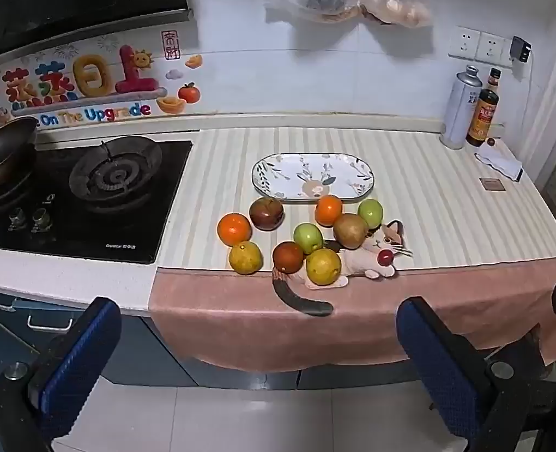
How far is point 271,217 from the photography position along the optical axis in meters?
0.640

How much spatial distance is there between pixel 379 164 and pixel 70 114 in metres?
0.925

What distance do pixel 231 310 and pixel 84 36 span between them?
0.703 m

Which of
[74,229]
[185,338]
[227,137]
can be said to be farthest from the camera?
[227,137]

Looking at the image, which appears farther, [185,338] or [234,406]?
[234,406]

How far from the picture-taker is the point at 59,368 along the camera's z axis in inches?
2.76

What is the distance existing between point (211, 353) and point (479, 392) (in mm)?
651

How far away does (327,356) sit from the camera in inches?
25.52

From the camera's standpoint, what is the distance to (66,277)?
581 mm

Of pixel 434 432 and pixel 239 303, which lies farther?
pixel 434 432

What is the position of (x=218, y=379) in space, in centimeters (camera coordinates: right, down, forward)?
(-18.2, 48.9, 97.2)

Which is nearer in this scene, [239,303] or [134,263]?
[239,303]

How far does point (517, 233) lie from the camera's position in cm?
65.4

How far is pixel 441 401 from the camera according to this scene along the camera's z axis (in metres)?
0.081

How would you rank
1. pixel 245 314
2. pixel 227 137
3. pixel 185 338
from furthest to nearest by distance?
pixel 227 137 > pixel 185 338 > pixel 245 314

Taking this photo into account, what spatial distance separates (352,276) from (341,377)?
55.5cm

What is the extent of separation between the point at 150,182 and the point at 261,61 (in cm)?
41.2

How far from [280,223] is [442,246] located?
34.4cm

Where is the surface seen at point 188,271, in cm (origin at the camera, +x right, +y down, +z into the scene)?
(-16.6, 8.7, 60.4)

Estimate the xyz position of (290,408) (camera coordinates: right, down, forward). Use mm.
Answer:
(53, 672, 1105)

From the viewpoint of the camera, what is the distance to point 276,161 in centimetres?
78.9

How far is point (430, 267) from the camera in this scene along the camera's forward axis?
607 mm

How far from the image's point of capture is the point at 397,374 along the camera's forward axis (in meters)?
1.026
